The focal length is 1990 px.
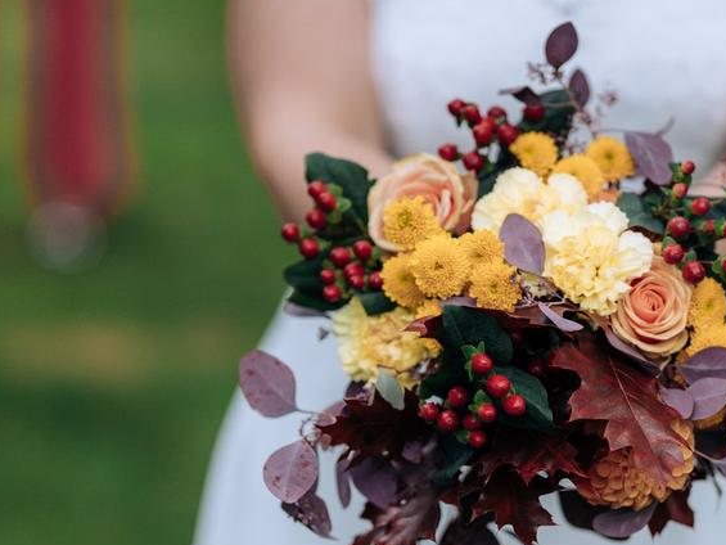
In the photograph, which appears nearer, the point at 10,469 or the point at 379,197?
the point at 379,197

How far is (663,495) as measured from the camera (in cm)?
197

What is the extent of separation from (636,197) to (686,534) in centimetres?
64

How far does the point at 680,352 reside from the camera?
6.61ft

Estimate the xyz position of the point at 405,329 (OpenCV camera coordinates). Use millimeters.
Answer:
(44, 59, 2056)

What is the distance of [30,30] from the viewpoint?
23.6ft

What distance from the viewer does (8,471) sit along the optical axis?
560cm

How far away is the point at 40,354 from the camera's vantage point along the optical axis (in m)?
6.43

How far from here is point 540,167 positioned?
86.1 inches

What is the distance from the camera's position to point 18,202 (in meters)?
7.92

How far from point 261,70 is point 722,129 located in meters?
0.59

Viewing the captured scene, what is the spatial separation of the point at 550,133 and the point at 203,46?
315 inches

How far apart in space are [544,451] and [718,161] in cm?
66

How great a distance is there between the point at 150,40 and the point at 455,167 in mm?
7975

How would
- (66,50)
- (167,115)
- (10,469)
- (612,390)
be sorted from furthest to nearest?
(167,115), (66,50), (10,469), (612,390)

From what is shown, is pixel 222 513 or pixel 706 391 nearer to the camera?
pixel 706 391

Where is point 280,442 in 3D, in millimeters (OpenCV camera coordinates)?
(-108, 225, 2635)

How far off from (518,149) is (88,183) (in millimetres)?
5172

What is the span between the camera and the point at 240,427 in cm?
275

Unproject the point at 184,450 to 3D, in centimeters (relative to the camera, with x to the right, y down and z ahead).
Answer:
(-51, 51, 569)

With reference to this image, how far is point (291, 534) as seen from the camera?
263cm

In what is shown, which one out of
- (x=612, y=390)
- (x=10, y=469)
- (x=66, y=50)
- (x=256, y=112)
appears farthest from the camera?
(x=66, y=50)
